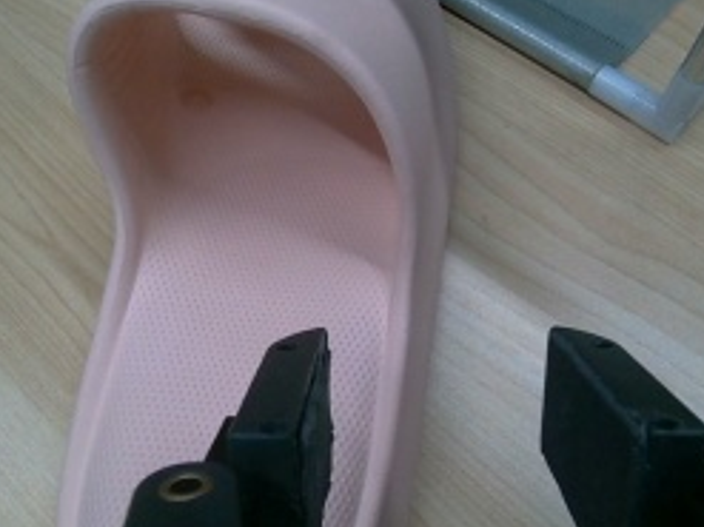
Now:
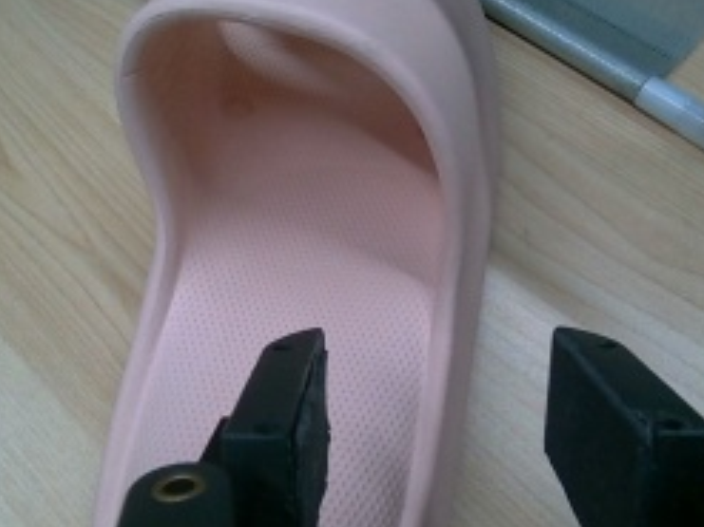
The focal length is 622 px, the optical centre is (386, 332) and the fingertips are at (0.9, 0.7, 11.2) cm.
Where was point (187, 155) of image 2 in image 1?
[145, 147]
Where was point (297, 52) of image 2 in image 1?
[253, 44]
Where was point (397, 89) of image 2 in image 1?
[348, 79]
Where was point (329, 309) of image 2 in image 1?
[288, 295]
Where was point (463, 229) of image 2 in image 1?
[417, 215]
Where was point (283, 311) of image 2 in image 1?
[244, 299]
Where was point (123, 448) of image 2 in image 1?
[86, 439]
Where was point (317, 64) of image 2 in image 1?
[272, 55]
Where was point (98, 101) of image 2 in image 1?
[57, 94]
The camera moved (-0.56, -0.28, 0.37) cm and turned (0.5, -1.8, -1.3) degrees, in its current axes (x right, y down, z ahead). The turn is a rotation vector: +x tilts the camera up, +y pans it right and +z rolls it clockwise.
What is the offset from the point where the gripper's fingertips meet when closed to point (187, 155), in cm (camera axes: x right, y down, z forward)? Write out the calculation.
In image 1: (145, 147)
Lens distortion: small
Without the rotation = (145, 147) rotated by (-0.5, 1.8, 1.3) degrees = (172, 150)
Disparity in x = 172 - 187 = -15 px
Pixels from centre = 172 - 386 = -214 px
Depth = (focal length × move right - pixels from centre × move ahead) / disparity = (622 × (-0.56) - (-214) × 0.37) / (-15) = (-348.32 - (-79.18)) / (-15) = -269.14 / (-15) = 17.9 cm
Right of the camera = (x - centre x) × depth / focal length = (187 - 386) × 17.9 / 622 = -5.7 cm
Down from the camera = (y - centre y) × depth / focal length = (155 - 332) × 17.9 / 622 = -5.1 cm
From the fingertips = (right, down, depth) - fingertips = (-5.7, -5.1, 17.9) - (0.9, 0.7, 11.2) = (-6.6, -5.8, 6.7) cm
Between the fingers? no
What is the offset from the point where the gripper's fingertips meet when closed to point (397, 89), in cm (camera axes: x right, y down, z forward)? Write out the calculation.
In image 1: (348, 79)
Lens distortion: small
Without the rotation = (348, 79) rotated by (-0.5, 1.8, 1.3) degrees = (373, 85)
Disparity in x = 373 - 397 = -24 px
Pixels from centre = 373 - 386 = -13 px
Depth = (focal length × move right - pixels from centre × move ahead) / disparity = (622 × (-0.56) - (-13) × 0.37) / (-24) = (-348.32 - (-4.81)) / (-24) = -343.51 / (-24) = 14.3 cm
Right of the camera = (x - centre x) × depth / focal length = (397 - 386) × 14.3 / 622 = 0.3 cm
Down from the camera = (y - centre y) × depth / focal length = (89 - 332) × 14.3 / 622 = -5.6 cm
From the fingertips = (right, down, depth) - fingertips = (0.3, -5.6, 14.3) - (0.9, 0.7, 11.2) = (-0.6, -6.3, 3.1) cm
Between the fingers? no
